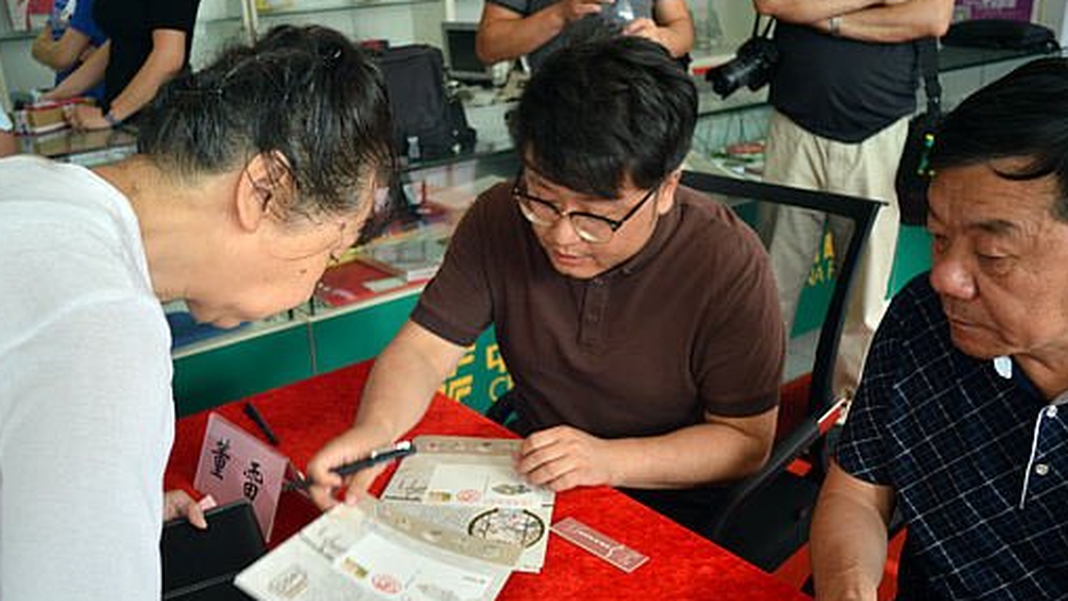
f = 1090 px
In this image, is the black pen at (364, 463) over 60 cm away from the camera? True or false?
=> true
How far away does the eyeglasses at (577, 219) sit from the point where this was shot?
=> 121.6 cm
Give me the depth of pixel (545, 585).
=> 104.4 cm
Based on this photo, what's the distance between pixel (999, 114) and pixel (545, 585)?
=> 57.9 cm
